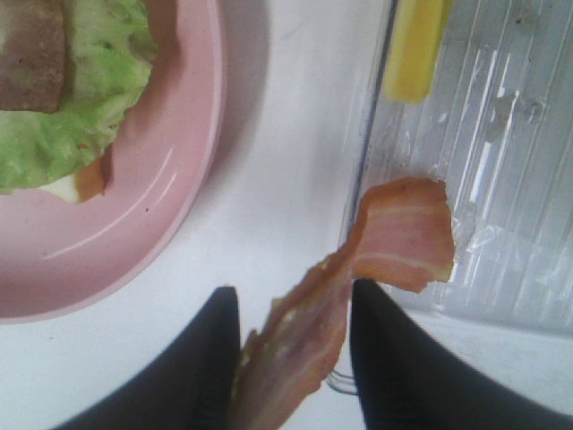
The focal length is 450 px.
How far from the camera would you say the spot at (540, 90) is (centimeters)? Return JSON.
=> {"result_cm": 17.2}
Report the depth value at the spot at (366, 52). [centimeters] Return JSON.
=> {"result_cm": 17.3}
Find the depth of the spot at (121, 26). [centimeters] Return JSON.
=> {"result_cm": 15.1}
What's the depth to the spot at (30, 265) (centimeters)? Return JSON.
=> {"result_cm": 19.7}
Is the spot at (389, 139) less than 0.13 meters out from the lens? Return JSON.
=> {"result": false}
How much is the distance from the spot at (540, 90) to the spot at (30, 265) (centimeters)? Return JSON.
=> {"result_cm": 22.1}
